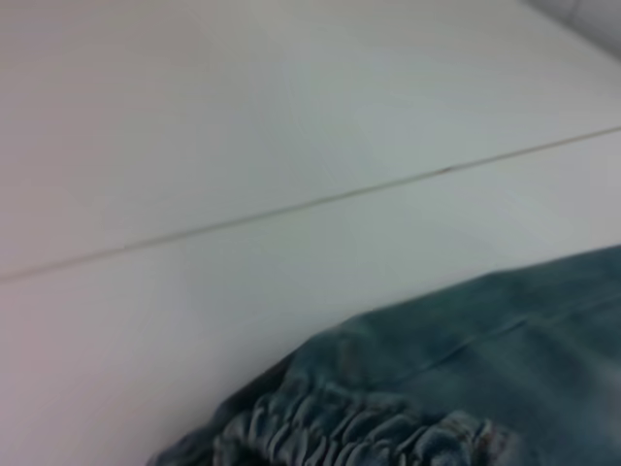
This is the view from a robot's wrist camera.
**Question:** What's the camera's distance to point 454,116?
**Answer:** 0.583 m

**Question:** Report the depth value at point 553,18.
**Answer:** 0.875 m

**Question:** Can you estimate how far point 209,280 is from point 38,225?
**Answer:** 0.108 m

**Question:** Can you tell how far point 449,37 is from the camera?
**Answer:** 0.732 m

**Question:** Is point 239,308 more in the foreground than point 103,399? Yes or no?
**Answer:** No

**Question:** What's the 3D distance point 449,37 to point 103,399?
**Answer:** 0.613 m

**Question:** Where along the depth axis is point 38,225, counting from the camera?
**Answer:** 0.360 m

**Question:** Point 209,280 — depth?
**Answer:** 0.359 m

